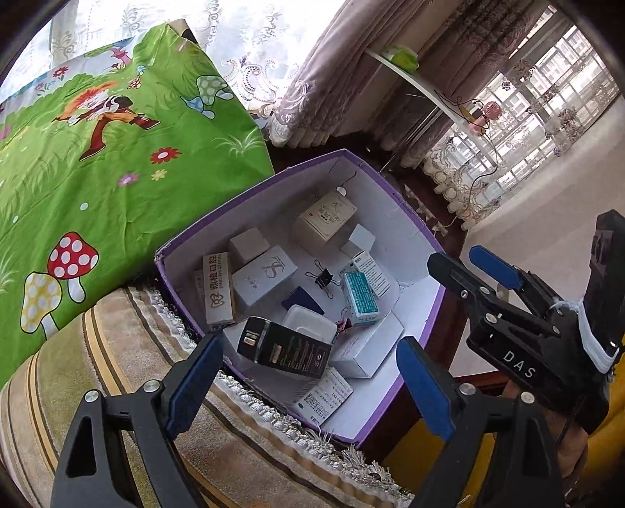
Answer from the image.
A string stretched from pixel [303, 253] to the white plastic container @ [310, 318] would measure 11.1 cm.
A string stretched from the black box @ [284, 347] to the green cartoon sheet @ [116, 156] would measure 28.2 cm.
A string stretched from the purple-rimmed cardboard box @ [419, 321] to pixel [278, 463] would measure 25.2 cm.
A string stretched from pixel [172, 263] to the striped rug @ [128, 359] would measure 10.8 cm.
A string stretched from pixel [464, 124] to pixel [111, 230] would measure 104.1 cm.
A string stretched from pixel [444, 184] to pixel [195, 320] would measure 174.8 cm.
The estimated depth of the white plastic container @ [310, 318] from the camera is 27.3 cm.
